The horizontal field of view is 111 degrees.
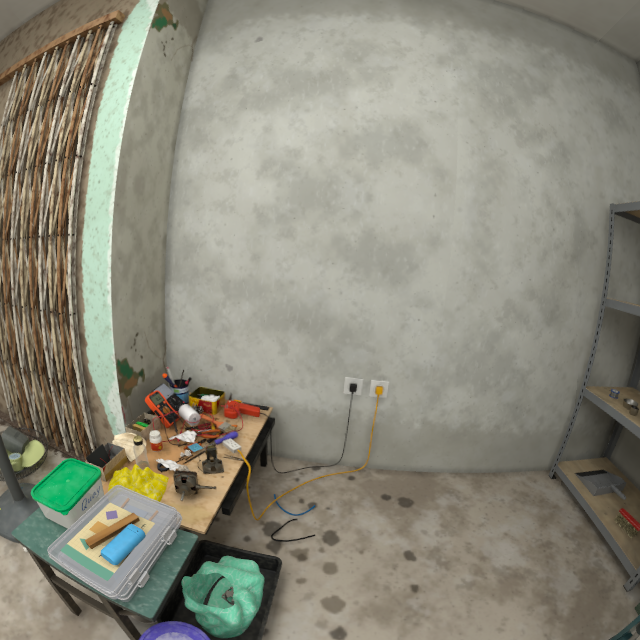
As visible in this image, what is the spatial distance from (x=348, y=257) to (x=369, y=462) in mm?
1021

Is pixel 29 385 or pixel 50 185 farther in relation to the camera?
pixel 29 385

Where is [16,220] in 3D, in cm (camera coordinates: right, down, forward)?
(-146.1, -47.9, 106.4)

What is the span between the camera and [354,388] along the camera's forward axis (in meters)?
1.465

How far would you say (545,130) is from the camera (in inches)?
45.03

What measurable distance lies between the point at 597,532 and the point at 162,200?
2.602 metres

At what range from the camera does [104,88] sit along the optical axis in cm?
93.8

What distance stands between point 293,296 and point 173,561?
3.687 ft

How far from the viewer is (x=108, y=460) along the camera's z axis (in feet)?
2.995

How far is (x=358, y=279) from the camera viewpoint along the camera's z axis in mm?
1400

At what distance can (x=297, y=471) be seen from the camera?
151.7 centimetres

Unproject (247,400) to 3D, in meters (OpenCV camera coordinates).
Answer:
(-0.358, 0.398, 1.576)

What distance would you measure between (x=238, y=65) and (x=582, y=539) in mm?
2751

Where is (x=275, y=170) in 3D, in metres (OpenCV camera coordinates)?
(-0.195, -0.656, 1.342)

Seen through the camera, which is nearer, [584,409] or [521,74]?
[521,74]

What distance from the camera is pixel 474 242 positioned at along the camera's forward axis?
1307mm

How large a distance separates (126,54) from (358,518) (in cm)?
220.2

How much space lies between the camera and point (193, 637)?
484mm

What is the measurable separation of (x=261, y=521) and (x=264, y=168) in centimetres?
149.8

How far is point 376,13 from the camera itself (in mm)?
1114

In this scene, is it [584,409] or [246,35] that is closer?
[246,35]
